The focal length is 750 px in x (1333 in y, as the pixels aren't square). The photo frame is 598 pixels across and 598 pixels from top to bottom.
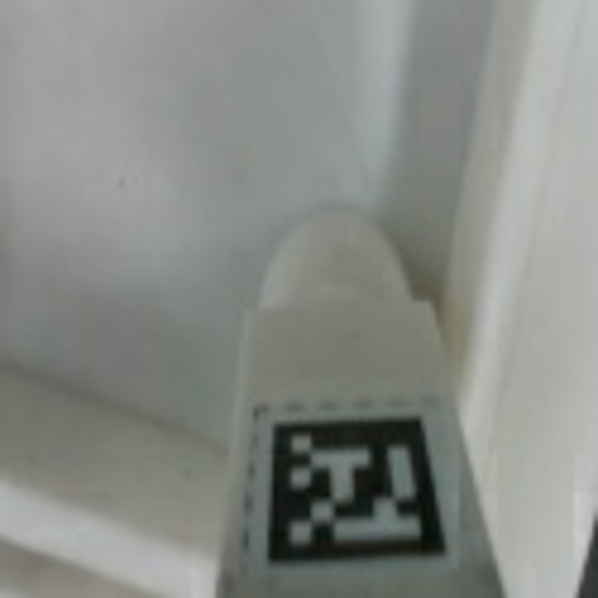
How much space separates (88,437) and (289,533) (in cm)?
8.0

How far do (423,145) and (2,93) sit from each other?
0.264 ft

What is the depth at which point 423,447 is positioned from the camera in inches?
3.49

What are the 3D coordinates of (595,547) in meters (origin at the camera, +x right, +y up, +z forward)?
(0.066, -0.031, 0.165)

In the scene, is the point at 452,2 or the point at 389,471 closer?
the point at 389,471

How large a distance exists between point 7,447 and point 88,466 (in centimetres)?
1.5

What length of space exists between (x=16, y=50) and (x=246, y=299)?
0.165 feet

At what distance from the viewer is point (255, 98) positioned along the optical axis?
14.5 centimetres

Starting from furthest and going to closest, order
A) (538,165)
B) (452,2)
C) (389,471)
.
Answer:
(452,2)
(538,165)
(389,471)

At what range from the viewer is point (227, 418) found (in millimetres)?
157

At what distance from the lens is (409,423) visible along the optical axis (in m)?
0.092

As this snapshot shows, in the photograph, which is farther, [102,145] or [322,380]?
[102,145]

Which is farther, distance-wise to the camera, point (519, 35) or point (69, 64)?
point (69, 64)

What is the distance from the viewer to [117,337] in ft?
0.505

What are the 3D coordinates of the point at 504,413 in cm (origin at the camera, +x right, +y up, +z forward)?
(3.5, -1.1, 12.7)

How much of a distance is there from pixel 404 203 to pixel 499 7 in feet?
0.088

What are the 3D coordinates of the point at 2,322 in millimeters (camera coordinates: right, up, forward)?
(-60, -3, 154)

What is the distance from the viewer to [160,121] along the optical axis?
14.7cm

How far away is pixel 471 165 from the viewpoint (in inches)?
5.60

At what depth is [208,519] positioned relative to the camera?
0.144 metres

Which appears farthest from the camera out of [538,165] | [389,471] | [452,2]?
[452,2]

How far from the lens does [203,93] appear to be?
0.478 ft

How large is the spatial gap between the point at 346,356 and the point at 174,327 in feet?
0.199
